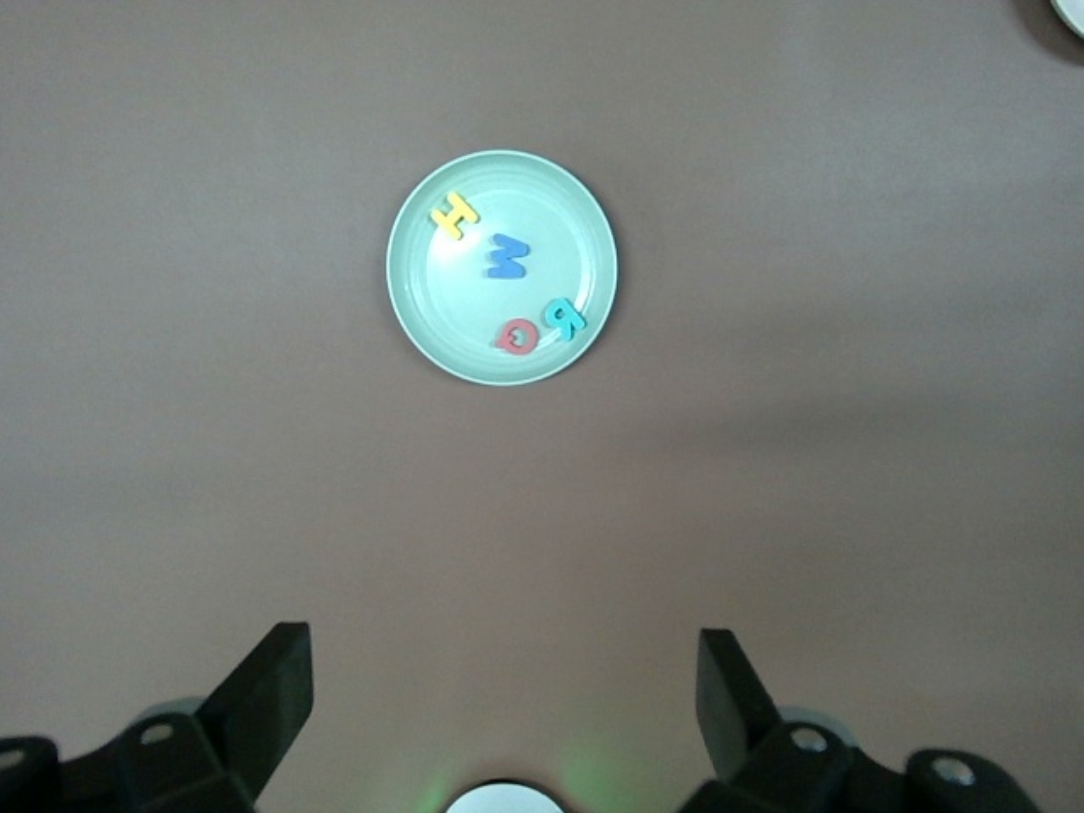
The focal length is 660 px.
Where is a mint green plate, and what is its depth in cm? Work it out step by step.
Location: (441, 302)
Endpoints: (501, 151), (501, 385)
Span in pixels = 385 − 151 = 234 px
Actual span ≈ 19.9 cm
Depth = focal length × actual span / span in pixels = 660 × 19.9 / 234 = 56.1 cm
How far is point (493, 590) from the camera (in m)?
0.662
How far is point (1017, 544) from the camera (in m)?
0.652
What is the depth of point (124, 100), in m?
0.558
